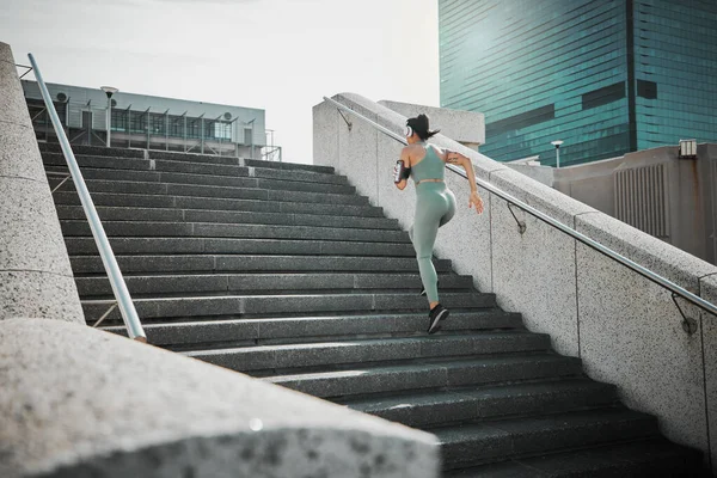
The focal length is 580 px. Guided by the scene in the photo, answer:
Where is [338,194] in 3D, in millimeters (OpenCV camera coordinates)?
(-299, -680, 8750)

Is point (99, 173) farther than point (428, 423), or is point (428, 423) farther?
point (99, 173)

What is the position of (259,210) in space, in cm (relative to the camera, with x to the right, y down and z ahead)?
(-129, -37, 757)

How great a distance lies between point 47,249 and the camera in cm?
310

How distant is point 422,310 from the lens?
19.5 ft

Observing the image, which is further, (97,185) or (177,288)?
(97,185)

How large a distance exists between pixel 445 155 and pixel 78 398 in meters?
4.77

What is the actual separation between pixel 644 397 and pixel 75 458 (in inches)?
197

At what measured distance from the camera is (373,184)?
28.6 ft

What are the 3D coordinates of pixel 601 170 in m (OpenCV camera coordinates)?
(5.15, -1.46, 12.22)

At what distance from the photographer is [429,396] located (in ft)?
14.8

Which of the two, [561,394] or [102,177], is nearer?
[561,394]

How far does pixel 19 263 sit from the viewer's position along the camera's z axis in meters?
2.87

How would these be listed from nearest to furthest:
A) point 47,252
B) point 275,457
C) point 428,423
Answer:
1. point 275,457
2. point 47,252
3. point 428,423

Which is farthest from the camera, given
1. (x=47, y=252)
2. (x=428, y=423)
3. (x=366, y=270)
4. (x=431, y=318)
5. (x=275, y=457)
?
(x=366, y=270)

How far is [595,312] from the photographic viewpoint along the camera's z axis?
204 inches

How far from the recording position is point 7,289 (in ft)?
8.67

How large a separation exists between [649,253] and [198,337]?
371cm

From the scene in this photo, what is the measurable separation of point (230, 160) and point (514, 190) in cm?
476

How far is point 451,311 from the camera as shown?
6.00 m

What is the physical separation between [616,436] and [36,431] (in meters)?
4.59

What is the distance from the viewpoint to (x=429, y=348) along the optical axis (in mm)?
5113

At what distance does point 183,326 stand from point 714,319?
401cm
